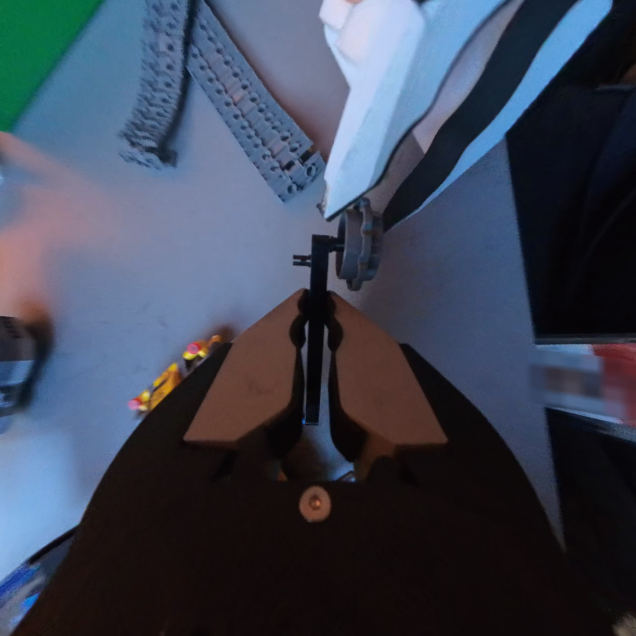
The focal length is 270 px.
**Could you check which is nearer to the camera, pixel 420,392 or pixel 406,158? Answer in a sentence.**
In this photo, of pixel 420,392 and pixel 406,158, the one closer to the camera is pixel 420,392.

**Pixel 154,238 and pixel 288,302: which of them is farther from the lens? Tell me briefly.**
For pixel 154,238 versus pixel 288,302, the deeper object is pixel 154,238.

**Is the gap between the camera and pixel 40,536 smaller than 0.57 metres? (yes/no)**
yes

**Estimate the distance from the camera to pixel 250,127. Round it. Answer in a sentence.**
Seen from the camera, pixel 250,127 lies at a depth of 0.18 metres.

**quick q: pixel 456,514 under 0.022 metres from the cam? (yes/no)**
no

**Taking depth into account, what's the distance between pixel 250,127 and pixel 456,514? Round it. Tell me briefly.**
As the crow flies, pixel 250,127 to pixel 456,514 is 0.23 metres.

